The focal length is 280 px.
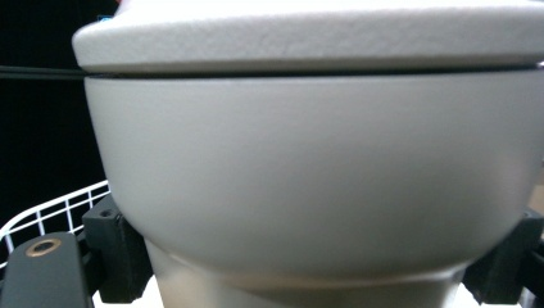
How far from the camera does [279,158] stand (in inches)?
1.80

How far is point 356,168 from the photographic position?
1.80 inches

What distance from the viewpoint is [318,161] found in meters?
0.04

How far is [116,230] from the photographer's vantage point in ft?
0.26

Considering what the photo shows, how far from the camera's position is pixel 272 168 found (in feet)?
0.15

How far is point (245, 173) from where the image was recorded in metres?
0.05

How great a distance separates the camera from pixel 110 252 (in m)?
0.08

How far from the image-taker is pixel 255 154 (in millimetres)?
46
